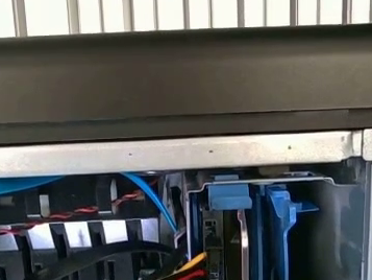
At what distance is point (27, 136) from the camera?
0.469 feet

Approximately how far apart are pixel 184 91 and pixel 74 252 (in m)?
0.129

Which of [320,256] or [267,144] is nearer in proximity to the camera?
[267,144]

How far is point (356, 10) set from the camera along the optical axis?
32.1 cm

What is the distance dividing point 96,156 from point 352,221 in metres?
0.112

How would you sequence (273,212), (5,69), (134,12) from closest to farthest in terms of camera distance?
(5,69) → (273,212) → (134,12)

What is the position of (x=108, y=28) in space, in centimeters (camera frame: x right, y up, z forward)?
(-5.8, 8.3, 31.6)

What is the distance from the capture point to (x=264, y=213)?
203 millimetres

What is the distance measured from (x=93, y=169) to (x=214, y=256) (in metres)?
0.063

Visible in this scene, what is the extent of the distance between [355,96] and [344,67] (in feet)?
0.036

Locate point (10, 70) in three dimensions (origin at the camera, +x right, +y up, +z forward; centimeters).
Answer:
(-5.9, 2.3, 14.1)

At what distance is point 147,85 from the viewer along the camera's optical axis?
14.2 cm

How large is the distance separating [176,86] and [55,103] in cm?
4.2

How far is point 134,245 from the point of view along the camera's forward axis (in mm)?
219

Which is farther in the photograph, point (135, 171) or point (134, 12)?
point (134, 12)

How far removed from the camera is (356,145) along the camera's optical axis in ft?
0.484

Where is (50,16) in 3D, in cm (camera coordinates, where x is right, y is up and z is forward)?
(-10.1, 9.1, 31.4)

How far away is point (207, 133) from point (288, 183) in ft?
0.261

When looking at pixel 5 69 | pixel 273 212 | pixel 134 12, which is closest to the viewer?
pixel 5 69

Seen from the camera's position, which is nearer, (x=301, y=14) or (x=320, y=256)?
(x=320, y=256)

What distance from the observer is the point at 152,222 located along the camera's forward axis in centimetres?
21.7

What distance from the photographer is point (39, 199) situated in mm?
208

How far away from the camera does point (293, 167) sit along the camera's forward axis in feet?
0.586
